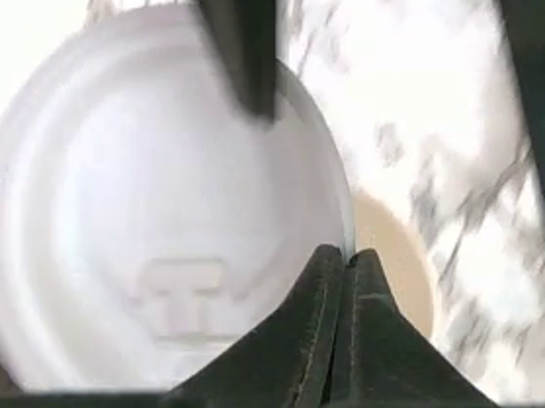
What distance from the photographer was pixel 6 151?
0.577ft

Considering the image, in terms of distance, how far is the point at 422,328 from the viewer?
10.10 inches

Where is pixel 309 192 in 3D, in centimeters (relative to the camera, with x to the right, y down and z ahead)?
(0.8, -0.2, 15.1)

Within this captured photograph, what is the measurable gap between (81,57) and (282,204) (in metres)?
0.05

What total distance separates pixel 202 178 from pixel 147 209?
1.5cm

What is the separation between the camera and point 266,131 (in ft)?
0.51

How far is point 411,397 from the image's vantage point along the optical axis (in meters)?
0.08

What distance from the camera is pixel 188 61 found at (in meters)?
0.16

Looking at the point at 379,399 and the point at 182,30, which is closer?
the point at 379,399

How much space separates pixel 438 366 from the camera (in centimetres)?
8.8

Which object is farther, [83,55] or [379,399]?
[83,55]

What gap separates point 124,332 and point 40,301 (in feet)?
0.07

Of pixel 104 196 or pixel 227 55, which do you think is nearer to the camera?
pixel 227 55

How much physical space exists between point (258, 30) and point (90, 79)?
0.179 ft

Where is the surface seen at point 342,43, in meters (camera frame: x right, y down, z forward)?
(0.037, -0.083, 0.393)

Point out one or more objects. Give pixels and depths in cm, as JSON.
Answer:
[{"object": "round white lid", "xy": [141, 213], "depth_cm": 17.0}]

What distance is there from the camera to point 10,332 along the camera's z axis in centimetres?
17.7

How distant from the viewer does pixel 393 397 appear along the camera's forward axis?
0.260 ft
